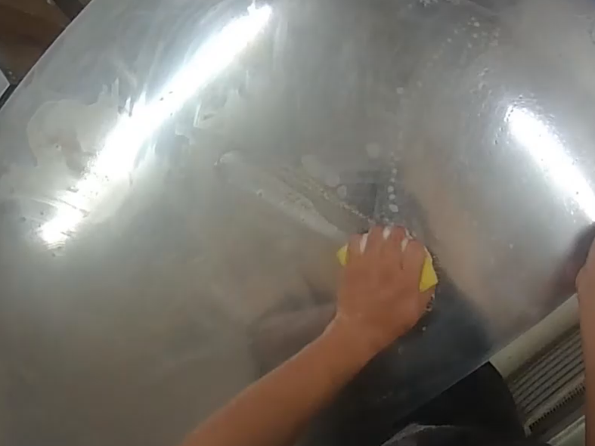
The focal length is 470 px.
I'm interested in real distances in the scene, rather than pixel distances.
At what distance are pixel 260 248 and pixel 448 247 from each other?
208 millimetres

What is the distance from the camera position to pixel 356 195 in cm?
50.0

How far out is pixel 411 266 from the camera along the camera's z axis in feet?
1.447

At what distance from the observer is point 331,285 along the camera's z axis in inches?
20.24

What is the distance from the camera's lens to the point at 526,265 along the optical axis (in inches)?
18.95

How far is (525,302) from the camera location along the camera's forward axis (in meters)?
0.491

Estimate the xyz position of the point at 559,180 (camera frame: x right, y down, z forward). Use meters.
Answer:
(0.293, -0.057, 0.461)

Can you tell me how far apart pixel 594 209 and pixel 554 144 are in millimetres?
90

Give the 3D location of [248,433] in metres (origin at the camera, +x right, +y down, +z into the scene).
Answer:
(-0.039, 0.173, 0.355)

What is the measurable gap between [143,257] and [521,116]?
1.526 feet

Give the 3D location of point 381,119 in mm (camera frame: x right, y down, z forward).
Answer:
(91, -113, 488)

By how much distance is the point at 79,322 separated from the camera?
1.804ft

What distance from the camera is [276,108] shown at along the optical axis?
0.506 meters

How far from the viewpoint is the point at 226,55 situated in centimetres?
52.1

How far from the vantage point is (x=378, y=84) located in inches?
19.06
